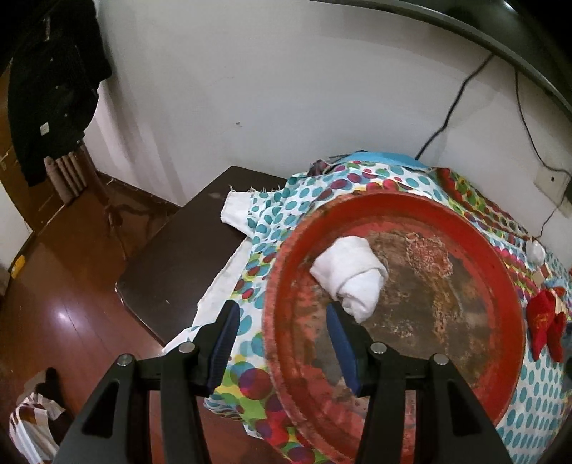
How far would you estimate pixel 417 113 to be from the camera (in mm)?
294

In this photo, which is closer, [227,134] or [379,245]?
[379,245]

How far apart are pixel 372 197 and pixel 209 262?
1.044 ft

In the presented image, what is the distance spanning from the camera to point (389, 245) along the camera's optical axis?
0.828ft

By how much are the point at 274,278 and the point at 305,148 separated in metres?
0.406

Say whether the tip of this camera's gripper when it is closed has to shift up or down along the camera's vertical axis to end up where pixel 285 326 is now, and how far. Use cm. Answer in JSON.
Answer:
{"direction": "down", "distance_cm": 4.0}

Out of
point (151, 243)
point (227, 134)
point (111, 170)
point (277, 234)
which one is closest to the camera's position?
point (277, 234)

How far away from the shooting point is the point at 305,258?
240 mm

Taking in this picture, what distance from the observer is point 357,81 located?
0.308m

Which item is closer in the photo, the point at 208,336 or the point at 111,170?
the point at 208,336

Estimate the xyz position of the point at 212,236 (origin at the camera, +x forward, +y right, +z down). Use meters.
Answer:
(0.460, -0.150, -0.022)

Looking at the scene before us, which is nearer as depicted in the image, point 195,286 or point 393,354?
point 393,354

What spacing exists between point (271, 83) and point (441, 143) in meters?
0.380

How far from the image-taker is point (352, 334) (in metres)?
0.084

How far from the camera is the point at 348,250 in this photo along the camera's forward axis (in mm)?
198

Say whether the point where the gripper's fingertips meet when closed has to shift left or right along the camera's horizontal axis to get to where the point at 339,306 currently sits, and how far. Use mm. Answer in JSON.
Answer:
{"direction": "right", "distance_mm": 30}

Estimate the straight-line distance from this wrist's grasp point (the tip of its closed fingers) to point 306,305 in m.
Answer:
0.084

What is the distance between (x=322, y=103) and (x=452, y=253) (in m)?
0.374

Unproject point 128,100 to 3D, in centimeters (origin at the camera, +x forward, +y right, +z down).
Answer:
(62.7, -68.4, -64.8)

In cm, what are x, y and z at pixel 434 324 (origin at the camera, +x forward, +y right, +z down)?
(18.5, 16.6, 8.5)

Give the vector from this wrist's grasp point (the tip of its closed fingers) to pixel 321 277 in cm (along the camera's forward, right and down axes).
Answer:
(7.9, 3.9, -0.5)

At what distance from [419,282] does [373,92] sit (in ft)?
1.131

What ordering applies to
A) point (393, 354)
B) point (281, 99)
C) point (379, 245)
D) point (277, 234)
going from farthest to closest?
point (281, 99) > point (277, 234) > point (379, 245) > point (393, 354)

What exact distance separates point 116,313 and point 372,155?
46.91 inches

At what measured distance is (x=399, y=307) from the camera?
0.662 ft

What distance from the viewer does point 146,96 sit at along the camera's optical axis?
1.869ft

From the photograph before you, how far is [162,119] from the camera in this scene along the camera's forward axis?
24.95 inches
